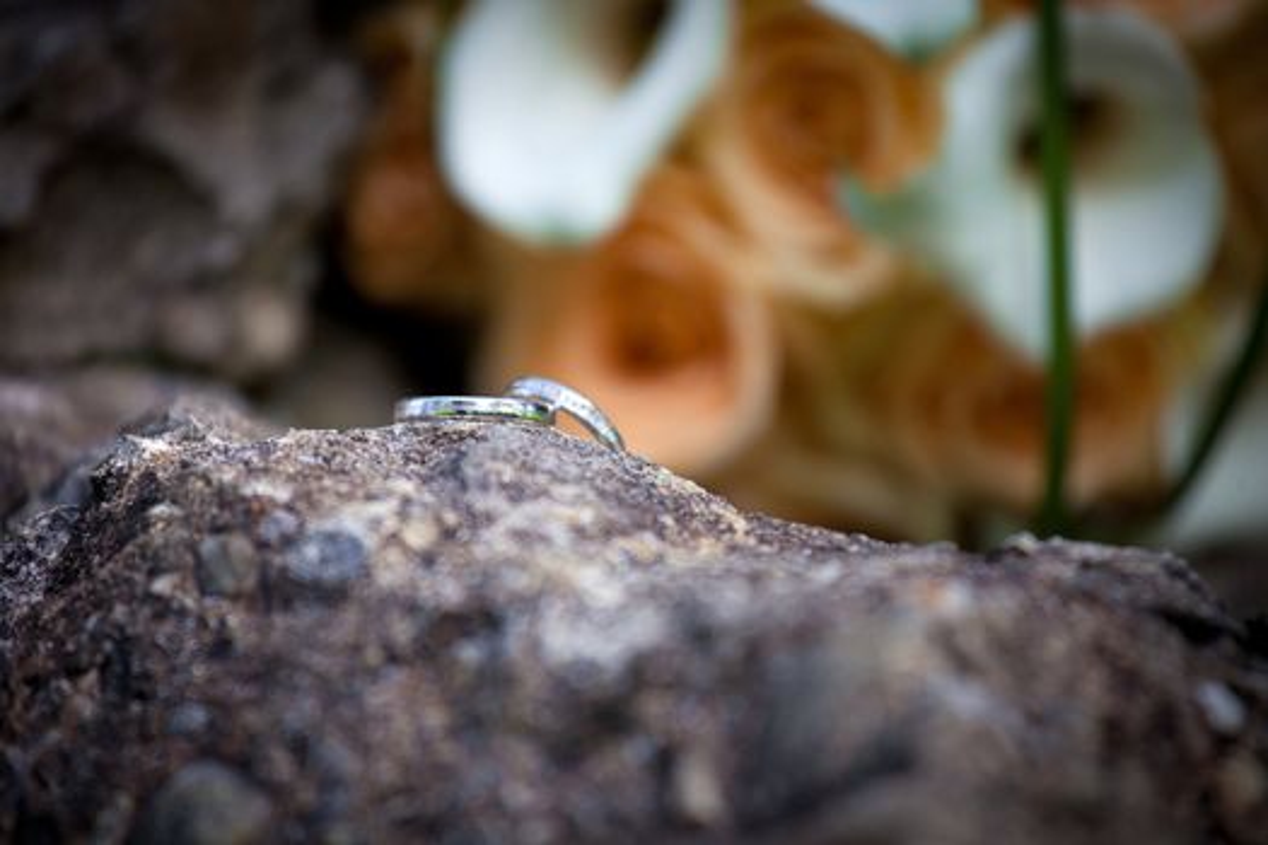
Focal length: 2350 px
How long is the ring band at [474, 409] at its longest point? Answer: I'd guess 0.018 m.
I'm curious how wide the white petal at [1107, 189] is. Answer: 0.058 m or so.
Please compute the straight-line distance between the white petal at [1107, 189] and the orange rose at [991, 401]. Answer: About 0.066 m, straight-line.
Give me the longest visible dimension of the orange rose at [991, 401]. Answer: Around 0.075 m long.
